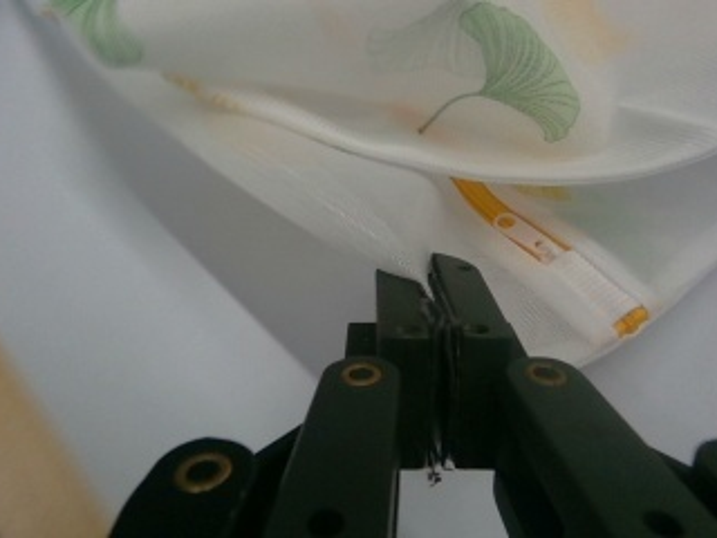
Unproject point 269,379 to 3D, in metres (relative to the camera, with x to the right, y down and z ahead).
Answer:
(-0.027, 0.035, 0.153)

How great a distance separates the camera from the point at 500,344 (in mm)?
77

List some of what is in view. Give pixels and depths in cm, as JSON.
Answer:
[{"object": "orange zip strip", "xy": [536, 238], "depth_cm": 14.7}]

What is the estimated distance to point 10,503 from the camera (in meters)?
0.145

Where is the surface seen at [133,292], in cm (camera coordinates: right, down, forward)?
(-7.6, 0.8, 16.9)

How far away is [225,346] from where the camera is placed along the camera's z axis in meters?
0.160

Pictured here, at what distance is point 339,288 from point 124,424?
0.077 metres

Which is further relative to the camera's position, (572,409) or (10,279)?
(10,279)

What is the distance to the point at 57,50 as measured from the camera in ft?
0.695

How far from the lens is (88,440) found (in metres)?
0.149

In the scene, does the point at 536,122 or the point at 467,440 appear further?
the point at 536,122

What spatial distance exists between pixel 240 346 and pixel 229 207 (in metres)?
0.047

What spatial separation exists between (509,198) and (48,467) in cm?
16.6

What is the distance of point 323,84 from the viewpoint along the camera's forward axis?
0.174 m

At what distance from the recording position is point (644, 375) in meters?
0.149

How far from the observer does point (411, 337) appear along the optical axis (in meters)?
0.081

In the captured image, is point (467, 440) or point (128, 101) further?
point (128, 101)

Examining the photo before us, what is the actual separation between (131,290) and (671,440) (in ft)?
0.587
